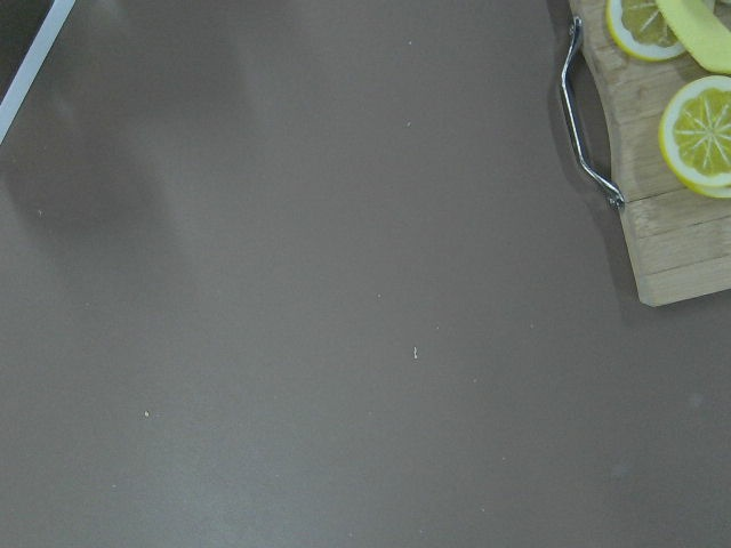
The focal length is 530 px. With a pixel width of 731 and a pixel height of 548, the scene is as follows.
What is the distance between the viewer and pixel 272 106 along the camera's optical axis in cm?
33.3

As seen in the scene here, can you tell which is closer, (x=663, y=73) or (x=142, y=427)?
(x=663, y=73)

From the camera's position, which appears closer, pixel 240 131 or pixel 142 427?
pixel 240 131

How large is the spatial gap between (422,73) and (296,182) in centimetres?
10.2

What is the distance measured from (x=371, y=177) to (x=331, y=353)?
11.6 centimetres

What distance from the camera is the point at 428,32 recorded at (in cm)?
32.2

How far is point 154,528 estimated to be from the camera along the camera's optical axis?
0.37m

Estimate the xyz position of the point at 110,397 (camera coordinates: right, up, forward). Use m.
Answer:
(-0.174, -0.082, 0.360)

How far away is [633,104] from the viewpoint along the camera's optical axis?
0.990 feet

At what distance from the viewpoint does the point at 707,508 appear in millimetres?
339

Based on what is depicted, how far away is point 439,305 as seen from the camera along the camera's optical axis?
338mm

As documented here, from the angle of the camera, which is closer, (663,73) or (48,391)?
(663,73)

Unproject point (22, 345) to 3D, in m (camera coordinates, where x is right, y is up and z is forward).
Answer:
(-0.234, -0.046, 0.361)

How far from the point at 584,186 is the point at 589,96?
5.4 cm

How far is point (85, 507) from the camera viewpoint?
0.37m

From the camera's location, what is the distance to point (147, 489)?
36.5 centimetres

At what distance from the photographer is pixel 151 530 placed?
368 mm

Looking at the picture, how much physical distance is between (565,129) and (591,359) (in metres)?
0.14

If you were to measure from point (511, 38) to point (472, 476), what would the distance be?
10.89 inches

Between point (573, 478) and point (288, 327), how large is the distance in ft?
0.69

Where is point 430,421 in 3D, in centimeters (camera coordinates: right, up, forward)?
(4.2, -9.4, 34.6)
